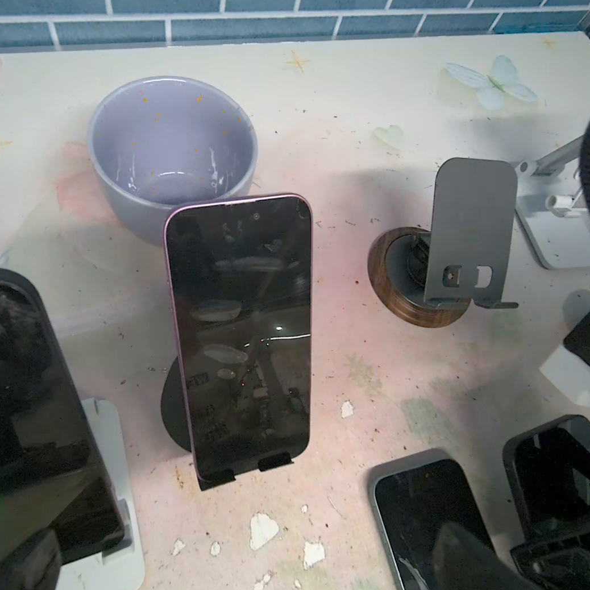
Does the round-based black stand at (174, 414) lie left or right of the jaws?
Left!
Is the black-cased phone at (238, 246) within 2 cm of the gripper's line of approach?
No
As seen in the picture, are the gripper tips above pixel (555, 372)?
No.
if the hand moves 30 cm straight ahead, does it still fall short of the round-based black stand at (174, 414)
No
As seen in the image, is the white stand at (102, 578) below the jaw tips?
Yes.
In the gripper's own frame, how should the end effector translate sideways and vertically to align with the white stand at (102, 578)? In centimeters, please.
The sideways and vertical offset from the gripper's axis to the white stand at (102, 578) is 8.2 cm left and 13.9 cm down.
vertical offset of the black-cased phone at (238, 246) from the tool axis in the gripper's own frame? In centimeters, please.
The up/down move of the end effector in its own frame that lines it up with the black-cased phone at (238, 246) is 3.8 cm up.
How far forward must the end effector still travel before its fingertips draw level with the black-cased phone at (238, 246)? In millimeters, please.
Looks like 110 mm.
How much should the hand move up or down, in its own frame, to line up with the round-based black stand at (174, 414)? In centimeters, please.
The up/down move of the end effector in its own frame that lines it up with the round-based black stand at (174, 414) is 8.7 cm down.
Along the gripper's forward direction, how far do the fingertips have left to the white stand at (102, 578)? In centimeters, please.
Approximately 7.8 cm.
